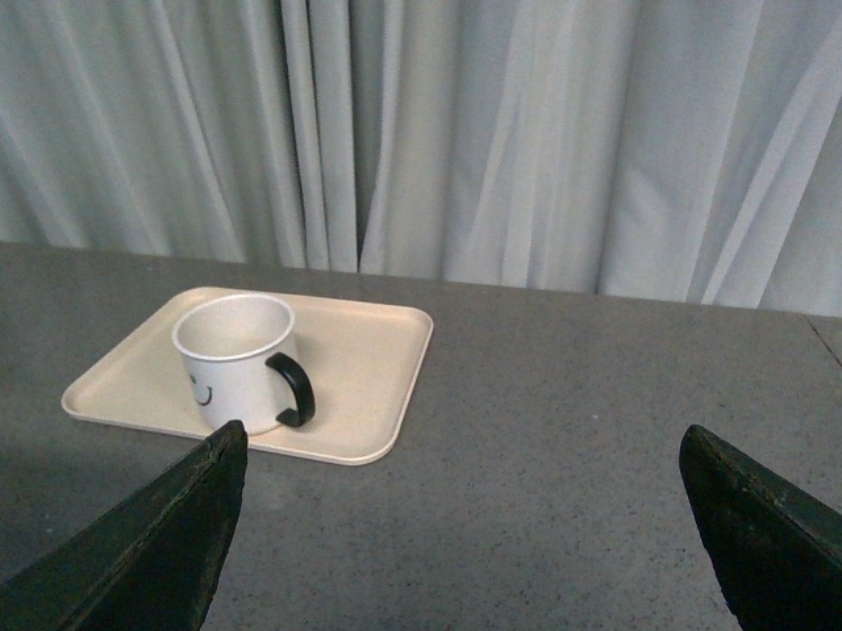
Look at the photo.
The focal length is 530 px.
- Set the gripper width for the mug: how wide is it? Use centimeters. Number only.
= 8.2
